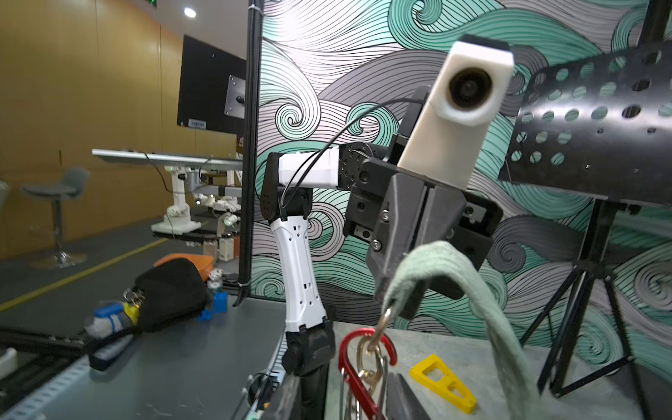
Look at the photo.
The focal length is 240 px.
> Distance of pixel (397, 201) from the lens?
0.131 meters from the camera.
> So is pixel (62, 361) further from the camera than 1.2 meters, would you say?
No.
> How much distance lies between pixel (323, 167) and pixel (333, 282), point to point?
Around 0.486 meters.
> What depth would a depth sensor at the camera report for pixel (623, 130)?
0.409 meters.
